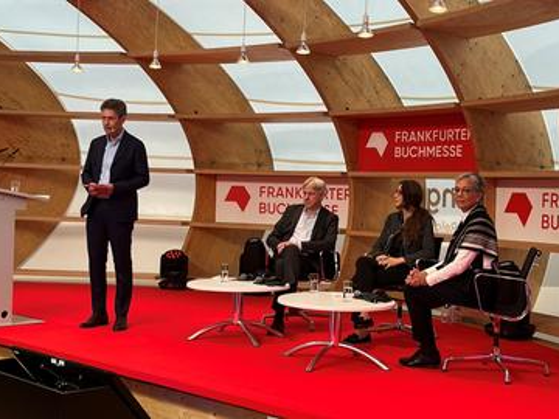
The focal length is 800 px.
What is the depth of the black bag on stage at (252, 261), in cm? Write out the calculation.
Edge pixels: (253, 237), (251, 280)
Real size ~ 33.6 cm
Size in the image = sqrt((253 - 251)**2 + (280 - 237)**2) = 43 px
Distance from the camera = focal length * real size / size in the image = 800 * 33.6 / 43 = 625.1 cm
